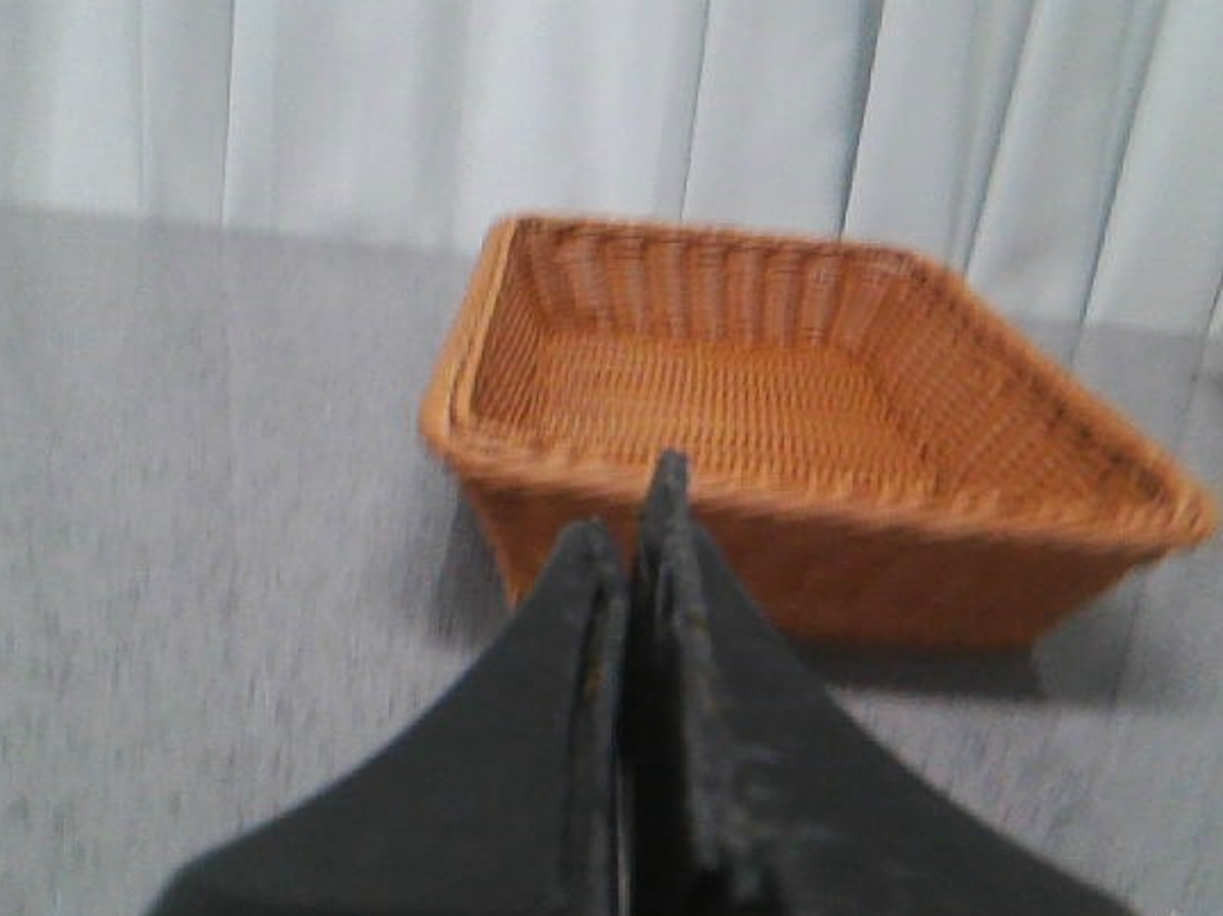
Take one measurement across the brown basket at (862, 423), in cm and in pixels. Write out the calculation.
True span ≈ 23.8 cm
Edge pixels: (428, 393), (1191, 483)
Apparent span = √((1191 - 428)² + (483 - 393)²) = 768 px
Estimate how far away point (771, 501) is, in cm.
30.6
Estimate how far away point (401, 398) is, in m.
0.522
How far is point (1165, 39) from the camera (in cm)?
76.9
